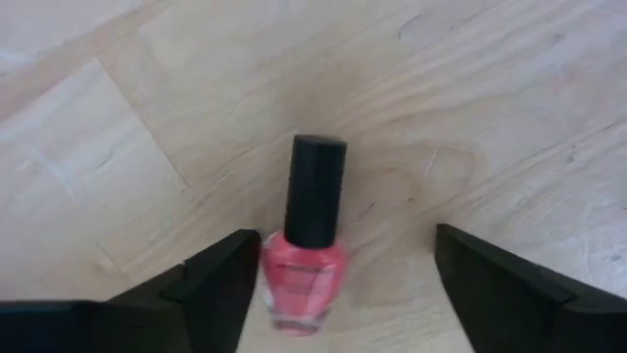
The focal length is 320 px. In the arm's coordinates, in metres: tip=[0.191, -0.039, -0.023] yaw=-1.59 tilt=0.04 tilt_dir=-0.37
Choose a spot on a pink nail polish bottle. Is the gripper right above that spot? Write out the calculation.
Pink nail polish bottle: pixel (305, 279)
Going straight down, the gripper lands at: (345, 235)
Error right in the picture ~ -0.013 m
Error up in the picture ~ -0.001 m
Picture right, in the arm's axes = (cos(yaw), sin(yaw)) = (cos(-1.59), sin(-1.59)) = (-0.019, -1.000)
Picture up, in the arm's axes = (-sin(yaw), cos(yaw)) = (1.000, -0.019)
Move = error right * picture right + error up * picture up = -0.013 * (-0.019, -1.000) + (-0.001) * (1.000, -0.019) = (-0.001, 0.013) m
Goal = tip + move = (0.191, -0.039) + (-0.001, 0.013) = (0.190, -0.026) m
Distance to move = sqrt((-0.001)**2 + 0.013**2) = 0.013 m
Lined up (within 0.02 m)? 0.013 < 0.02, so yes
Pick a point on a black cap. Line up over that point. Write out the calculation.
Black cap: pixel (315, 191)
Going straight down, the gripper lands at: (345, 235)
Error right in the picture ~ -0.010 m
Error up in the picture ~ 0.024 m
Picture right, in the arm's axes = (cos(yaw), sin(yaw)) = (cos(-1.59), sin(-1.59)) = (-0.019, -1.000)
Picture up, in the arm's axes = (-sin(yaw), cos(yaw)) = (1.000, -0.019)
Move = error right * picture right + error up * picture up = -0.010 * (-0.019, -1.000) + 0.024 * (1.000, -0.019) = (0.024, 0.010) m
Goal = tip + move = (0.191, -0.039) + (0.024, 0.010) = (0.215, -0.029) m
Distance to move = sqrt(0.024**2 + 0.010**2) = 0.026 m
Lined up before moving (within 0.02 m)? 0.026 >= 0.02, so no
